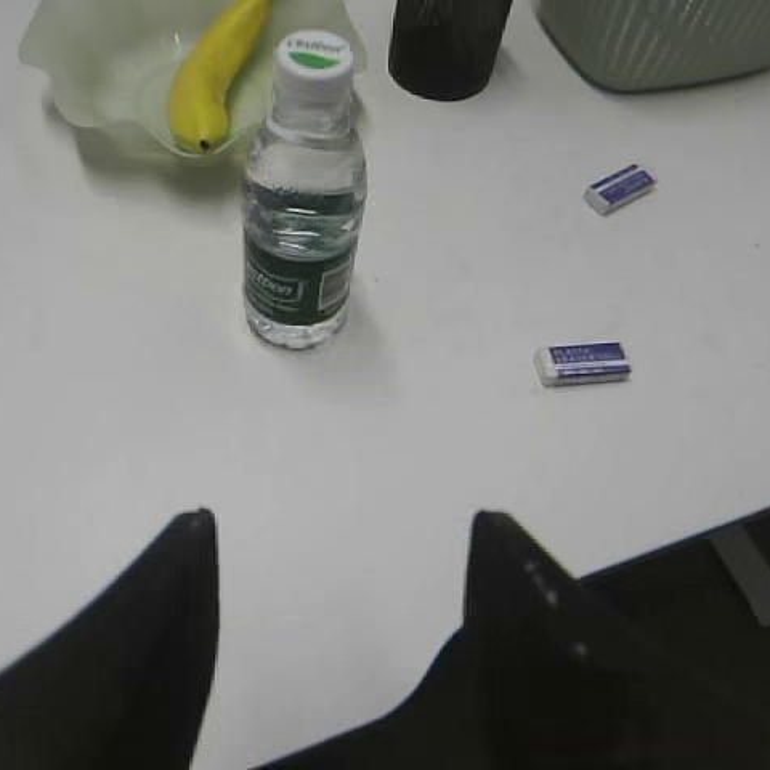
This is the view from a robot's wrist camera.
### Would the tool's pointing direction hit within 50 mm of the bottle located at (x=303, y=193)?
Yes.

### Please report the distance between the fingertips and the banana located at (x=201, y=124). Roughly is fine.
My estimate: 372 mm.

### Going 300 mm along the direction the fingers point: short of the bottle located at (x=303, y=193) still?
No.

